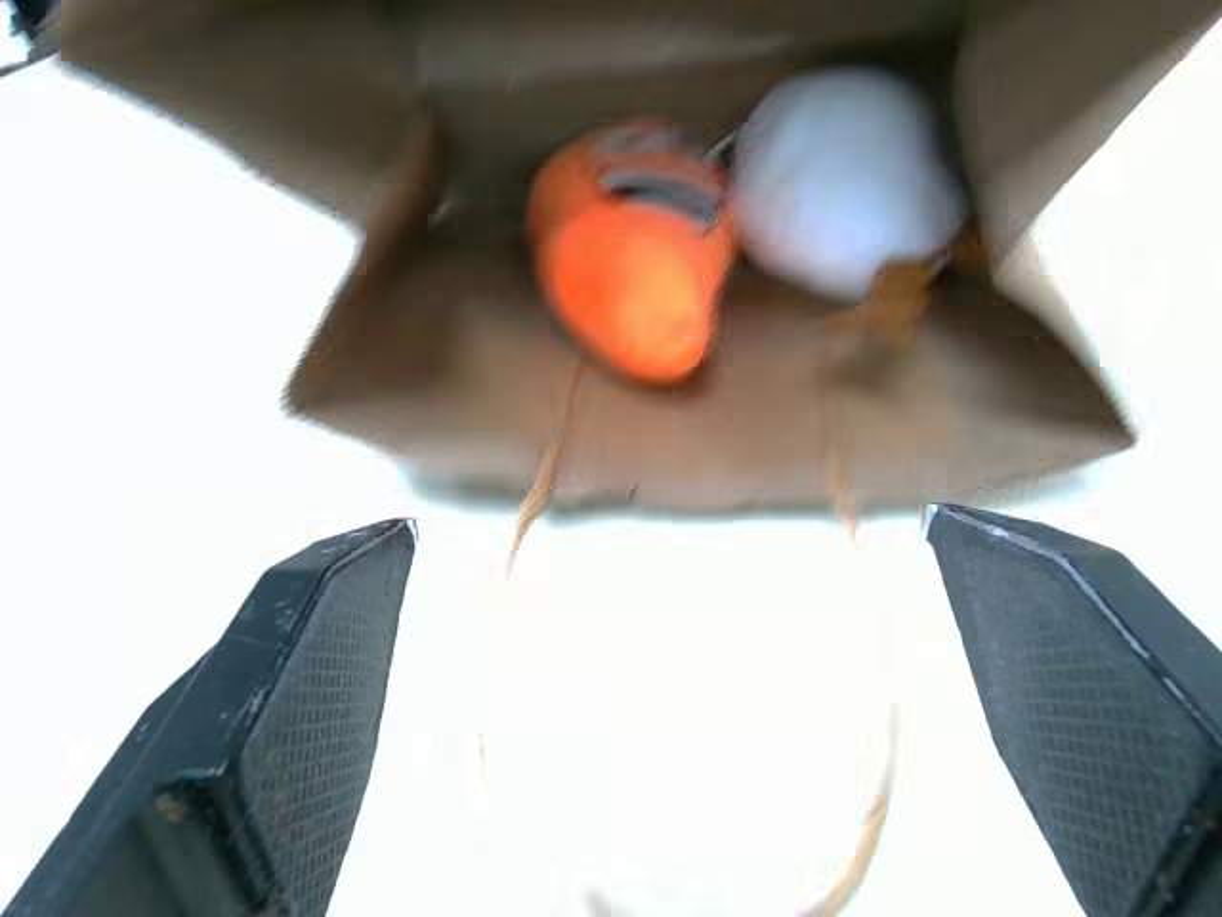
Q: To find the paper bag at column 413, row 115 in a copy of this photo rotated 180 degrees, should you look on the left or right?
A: Right.
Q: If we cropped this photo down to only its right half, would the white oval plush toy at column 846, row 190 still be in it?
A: Yes.
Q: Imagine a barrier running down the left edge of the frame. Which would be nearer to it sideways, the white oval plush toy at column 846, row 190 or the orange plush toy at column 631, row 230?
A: The orange plush toy.
